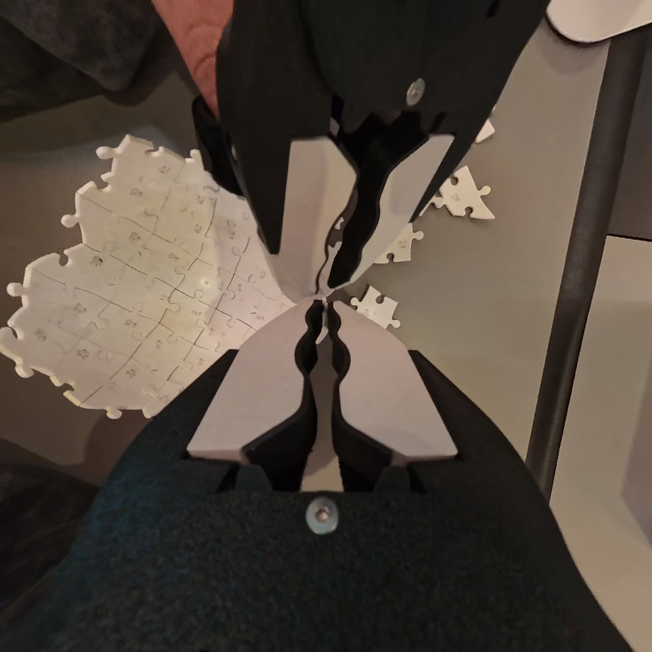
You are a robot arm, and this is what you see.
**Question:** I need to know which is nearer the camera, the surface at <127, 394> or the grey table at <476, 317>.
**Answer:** the surface at <127, 394>

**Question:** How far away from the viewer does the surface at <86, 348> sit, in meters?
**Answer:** around 0.135m

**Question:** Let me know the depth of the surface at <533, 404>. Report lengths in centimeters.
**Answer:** around 19.9cm

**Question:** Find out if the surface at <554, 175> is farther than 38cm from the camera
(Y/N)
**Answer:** N

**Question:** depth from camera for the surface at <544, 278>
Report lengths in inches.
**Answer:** around 7.6in

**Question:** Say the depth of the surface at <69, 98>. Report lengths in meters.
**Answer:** around 0.187m

